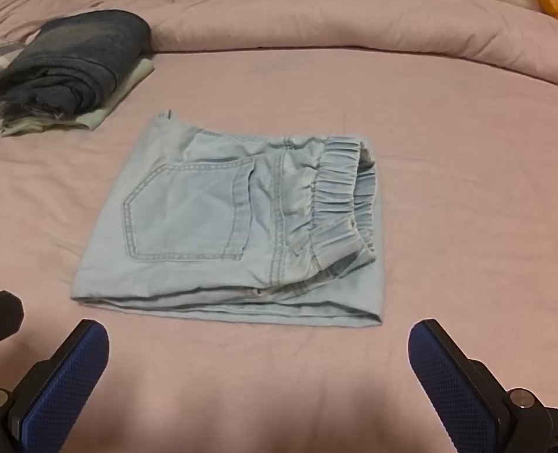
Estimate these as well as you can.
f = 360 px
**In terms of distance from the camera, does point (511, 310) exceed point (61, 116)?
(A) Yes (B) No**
B

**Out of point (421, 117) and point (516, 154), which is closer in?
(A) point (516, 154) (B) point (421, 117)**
A

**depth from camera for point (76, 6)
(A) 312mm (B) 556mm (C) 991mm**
B

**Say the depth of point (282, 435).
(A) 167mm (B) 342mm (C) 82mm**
A

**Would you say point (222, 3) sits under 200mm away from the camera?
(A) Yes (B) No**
B

